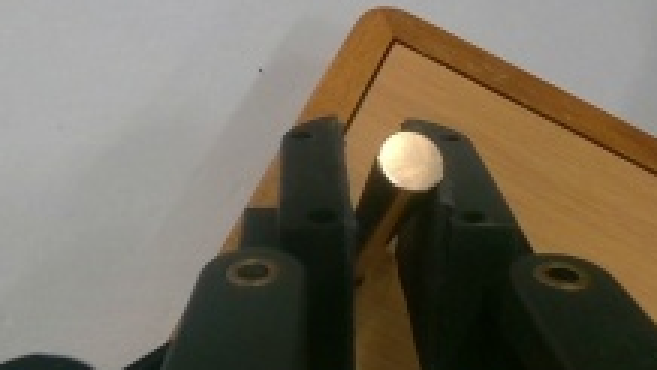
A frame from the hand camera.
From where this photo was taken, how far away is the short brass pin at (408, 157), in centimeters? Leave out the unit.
8.8
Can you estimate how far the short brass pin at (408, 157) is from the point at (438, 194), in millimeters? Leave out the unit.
7
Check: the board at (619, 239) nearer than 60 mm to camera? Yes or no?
no
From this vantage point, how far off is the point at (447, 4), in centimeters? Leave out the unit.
17.7
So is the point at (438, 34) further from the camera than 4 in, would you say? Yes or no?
yes
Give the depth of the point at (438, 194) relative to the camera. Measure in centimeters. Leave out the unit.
8.5
